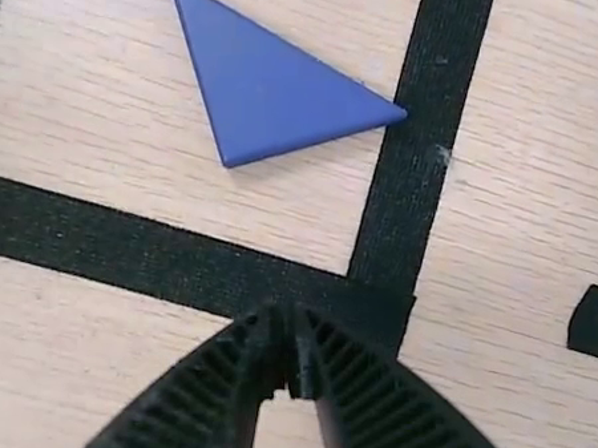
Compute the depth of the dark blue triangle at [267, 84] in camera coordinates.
About 15 centimetres from the camera.
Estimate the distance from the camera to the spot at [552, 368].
Close to 16 centimetres.
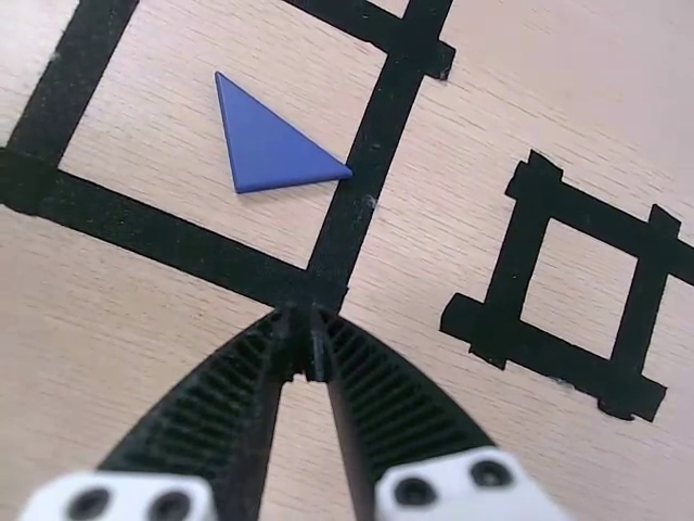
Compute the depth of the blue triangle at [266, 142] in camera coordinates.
About 19 centimetres from the camera.
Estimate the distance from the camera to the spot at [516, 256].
Close to 22 centimetres.
